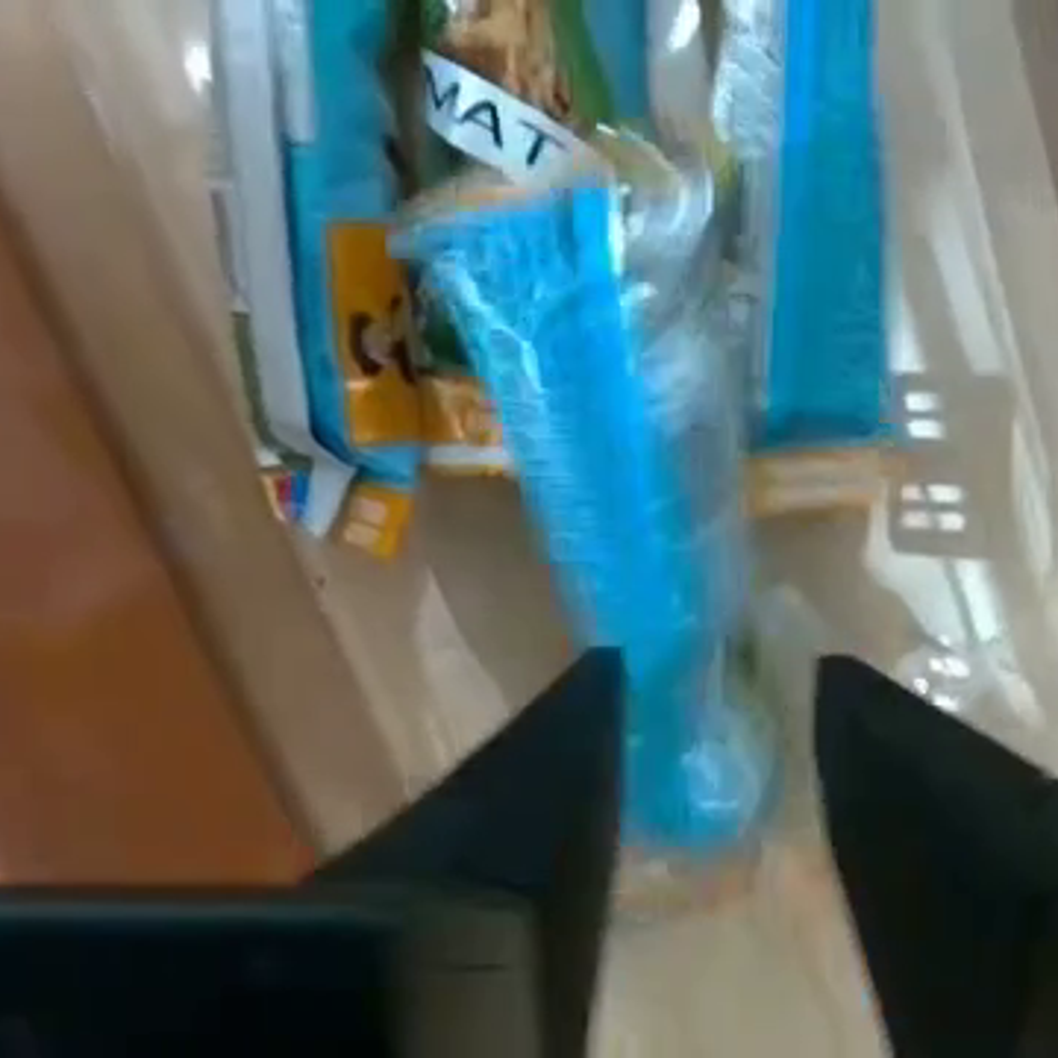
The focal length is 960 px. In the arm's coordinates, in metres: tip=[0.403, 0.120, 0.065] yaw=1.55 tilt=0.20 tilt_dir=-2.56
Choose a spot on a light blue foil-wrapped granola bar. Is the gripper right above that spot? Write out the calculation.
Light blue foil-wrapped granola bar: at (601, 504)
Spot straight below the gripper: (745, 619)
Gap right in the picture ≈ -0.019 m
Gap up in the picture ≈ 0.020 m
Picture right, in the arm's axes = (cos(yaw), sin(yaw)) = (cos(1.55), sin(1.55)) = (0.021, 1.000)
Picture up, in the arm's axes = (-sin(yaw), cos(yaw)) = (-1.000, 0.021)
Move = gap right × picture right + gap up × picture up = -0.019 × (0.021, 1.000) + 0.020 × (-1.000, 0.021) = (-0.020, -0.019) m
Target = tip + move = (0.403, 0.120) + (-0.020, -0.019) = (0.383, 0.101) m
Distance to move = √((-0.020)² + (-0.019)²) = 0.028 m
Lined up (within 0.02 m)? 0.028 ≥ 0.02, so no
